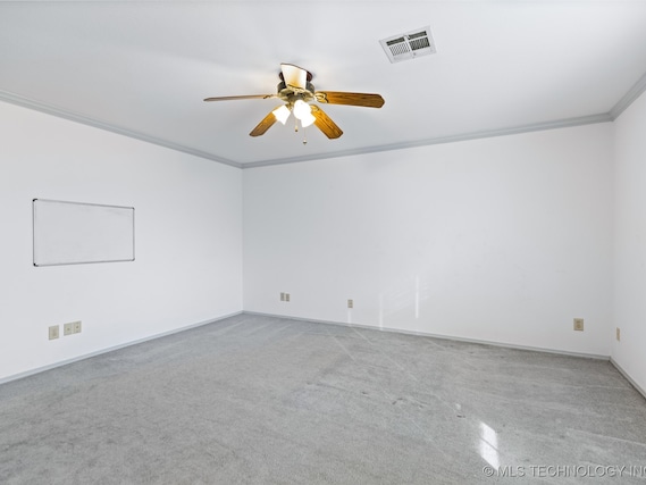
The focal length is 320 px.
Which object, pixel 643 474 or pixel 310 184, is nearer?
pixel 643 474

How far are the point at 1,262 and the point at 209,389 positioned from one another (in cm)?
203

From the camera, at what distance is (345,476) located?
5.34ft

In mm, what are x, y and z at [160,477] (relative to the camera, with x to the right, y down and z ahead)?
(-822, 1193, 1633)

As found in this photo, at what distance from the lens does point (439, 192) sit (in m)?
3.88

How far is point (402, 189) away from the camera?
4087mm

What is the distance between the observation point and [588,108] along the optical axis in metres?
2.97

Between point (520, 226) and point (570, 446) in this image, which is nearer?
point (570, 446)

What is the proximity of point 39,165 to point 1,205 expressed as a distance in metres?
0.46

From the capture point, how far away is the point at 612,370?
2.86m

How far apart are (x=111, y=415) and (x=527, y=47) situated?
367 centimetres

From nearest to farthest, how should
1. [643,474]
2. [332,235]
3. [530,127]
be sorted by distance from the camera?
1. [643,474]
2. [530,127]
3. [332,235]

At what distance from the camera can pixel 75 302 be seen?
10.4ft

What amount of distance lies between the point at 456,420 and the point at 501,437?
27 centimetres

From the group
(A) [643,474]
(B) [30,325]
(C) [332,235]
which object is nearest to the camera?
(A) [643,474]

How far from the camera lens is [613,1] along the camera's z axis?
1.61 m

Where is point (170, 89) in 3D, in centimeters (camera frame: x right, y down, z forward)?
(-122, -124, 259)

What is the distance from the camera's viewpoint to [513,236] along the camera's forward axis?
11.6ft

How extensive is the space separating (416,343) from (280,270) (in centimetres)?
225

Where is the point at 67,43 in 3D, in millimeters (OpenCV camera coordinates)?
(-1587, -1237, 2008)

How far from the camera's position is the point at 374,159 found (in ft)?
14.0

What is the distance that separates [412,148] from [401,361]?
8.36ft

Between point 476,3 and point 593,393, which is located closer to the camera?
point 476,3
